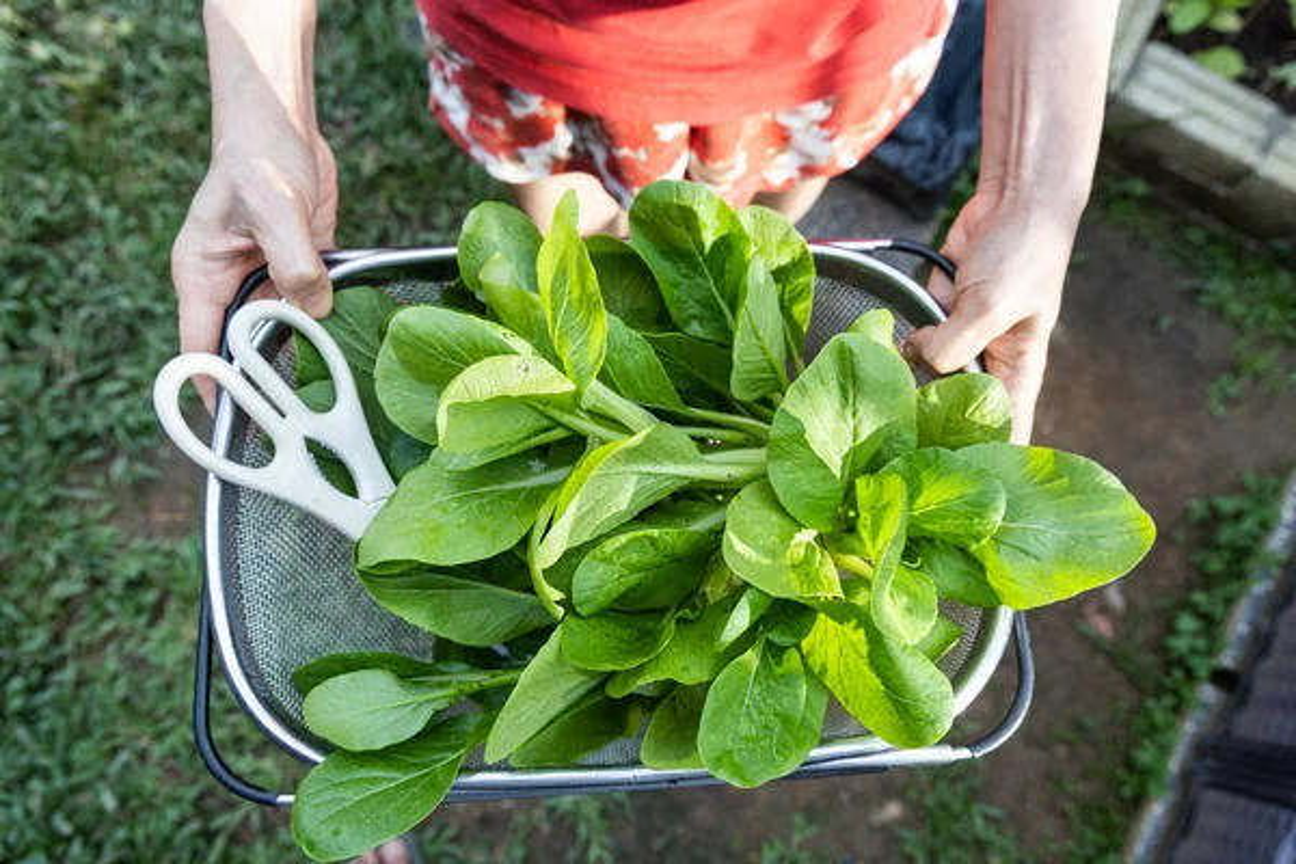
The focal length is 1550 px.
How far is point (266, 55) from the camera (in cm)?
65.7
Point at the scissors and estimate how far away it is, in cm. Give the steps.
Pixel: (284, 422)
Edge pixels: (193, 353), (379, 508)
Apparent size = sqrt((379 - 193)^2 + (508 - 353)^2) = 242 px
Actual size ≈ 9.8 cm
Depth = focal length * actual size / apparent size = 1550 * 9.8 / 242 = 62.8 cm
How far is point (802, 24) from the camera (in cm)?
65.1
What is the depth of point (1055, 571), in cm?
55.9
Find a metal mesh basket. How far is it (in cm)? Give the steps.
Pixel: (333, 608)
Edge pixels: (210, 588), (1007, 614)
Apparent size = sqrt((1007 - 210)^2 + (614 - 588)^2) = 797 px
Actual size ≈ 33.0 cm
Depth = focal length * actual size / apparent size = 1550 * 33.0 / 797 = 64.2 cm
